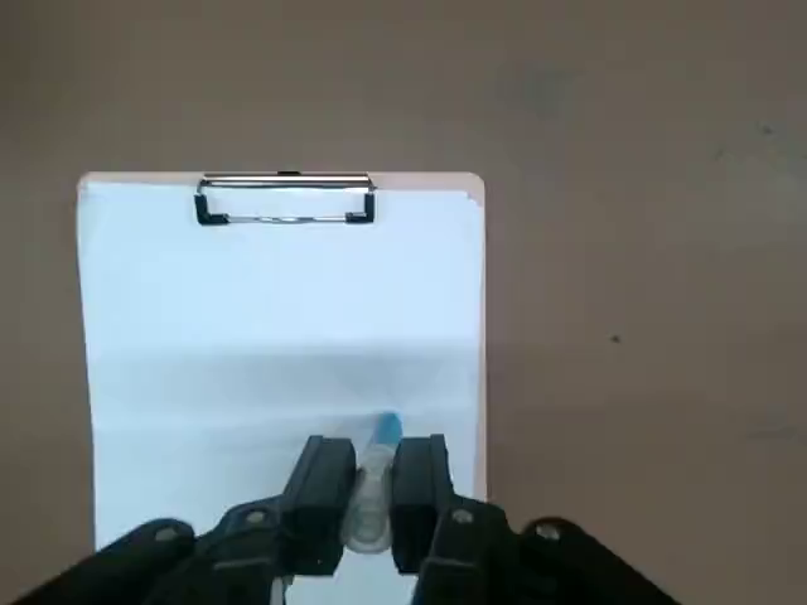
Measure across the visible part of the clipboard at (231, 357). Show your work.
Actual size ~ 22.0 cm
Edge pixels: (87, 359), (483, 355)
Size in pixels = sqrt((483 - 87)**2 + (359 - 355)**2) = 396 px
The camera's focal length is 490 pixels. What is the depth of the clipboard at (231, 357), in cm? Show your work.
Distance from the camera = focal length * actual size / size in pixels = 490 * 22.0 / 396 = 27.2 cm
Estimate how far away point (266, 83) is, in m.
0.267
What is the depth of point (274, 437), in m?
0.276
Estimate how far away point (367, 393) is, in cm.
28.0
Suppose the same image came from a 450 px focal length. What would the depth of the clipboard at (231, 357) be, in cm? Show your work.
Distance from the camera = focal length * actual size / size in pixels = 450 * 22.0 / 396 = 25.0 cm
